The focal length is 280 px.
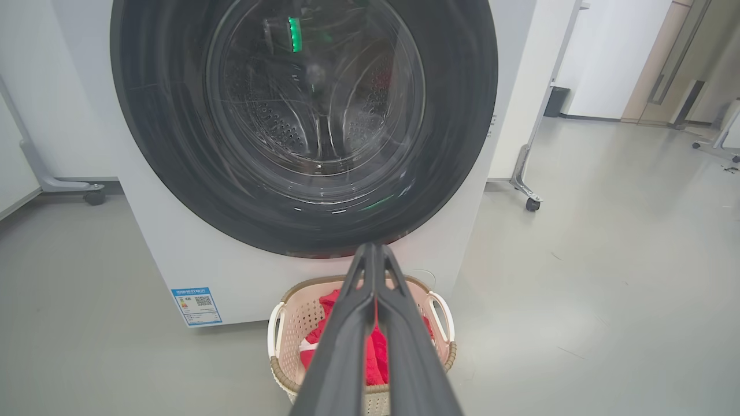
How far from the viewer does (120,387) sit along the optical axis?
0.43 m

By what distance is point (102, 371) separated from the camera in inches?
17.19

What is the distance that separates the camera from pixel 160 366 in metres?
0.47

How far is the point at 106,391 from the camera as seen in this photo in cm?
41.7

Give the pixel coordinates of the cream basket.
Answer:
(282,330)

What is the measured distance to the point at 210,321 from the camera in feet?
1.77

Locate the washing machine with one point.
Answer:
[173,271]
